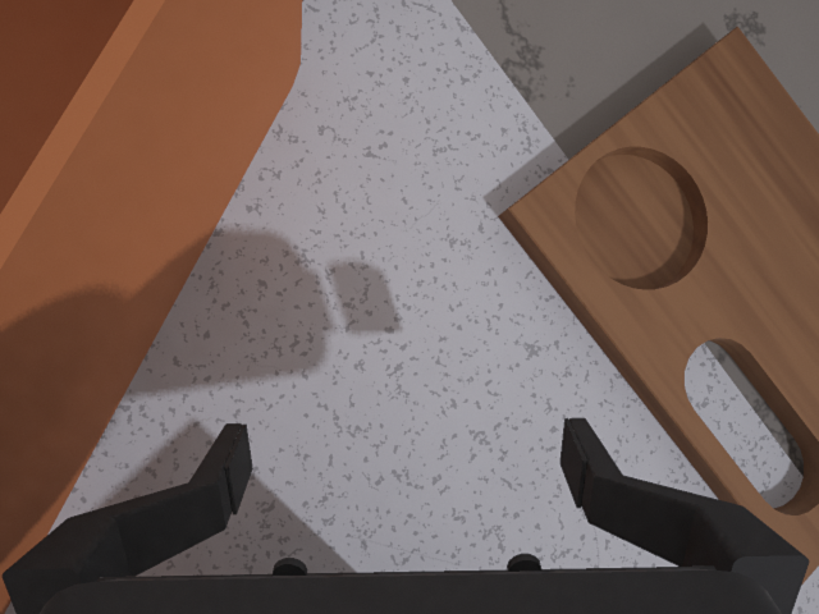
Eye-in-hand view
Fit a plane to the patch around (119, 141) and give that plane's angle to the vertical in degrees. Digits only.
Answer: 0
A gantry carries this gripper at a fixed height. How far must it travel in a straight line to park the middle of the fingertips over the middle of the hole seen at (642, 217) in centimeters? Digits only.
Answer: 11.2
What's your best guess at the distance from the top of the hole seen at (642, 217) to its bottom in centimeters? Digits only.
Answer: 0.8
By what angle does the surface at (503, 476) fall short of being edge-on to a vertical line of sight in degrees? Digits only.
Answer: 90
